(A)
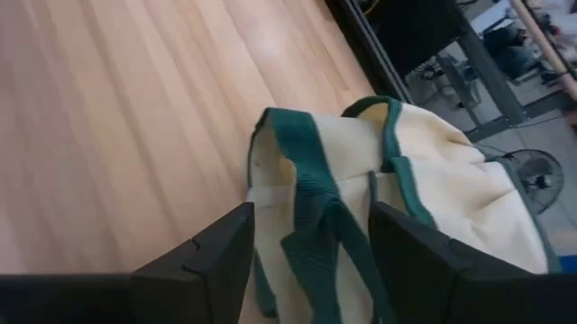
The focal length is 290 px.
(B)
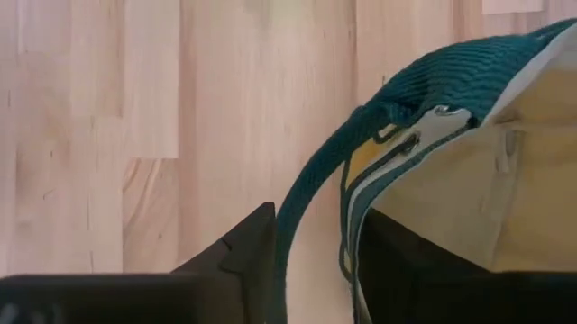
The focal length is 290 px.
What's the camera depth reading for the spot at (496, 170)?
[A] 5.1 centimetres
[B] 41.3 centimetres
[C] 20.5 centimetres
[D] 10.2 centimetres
[C] 20.5 centimetres

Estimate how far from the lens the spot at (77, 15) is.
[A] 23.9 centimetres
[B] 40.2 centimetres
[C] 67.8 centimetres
[A] 23.9 centimetres

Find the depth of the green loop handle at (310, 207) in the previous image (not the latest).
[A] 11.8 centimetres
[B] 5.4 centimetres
[A] 11.8 centimetres

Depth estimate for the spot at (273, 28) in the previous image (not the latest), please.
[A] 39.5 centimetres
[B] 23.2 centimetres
[B] 23.2 centimetres

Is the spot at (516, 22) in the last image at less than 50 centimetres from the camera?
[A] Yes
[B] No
[A] Yes

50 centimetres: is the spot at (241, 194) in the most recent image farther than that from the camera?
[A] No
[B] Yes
[A] No

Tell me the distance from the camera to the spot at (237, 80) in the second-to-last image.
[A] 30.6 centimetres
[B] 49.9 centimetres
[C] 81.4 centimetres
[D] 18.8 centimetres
[D] 18.8 centimetres

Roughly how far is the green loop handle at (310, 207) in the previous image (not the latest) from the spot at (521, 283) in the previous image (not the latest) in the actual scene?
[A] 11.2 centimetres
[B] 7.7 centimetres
[B] 7.7 centimetres

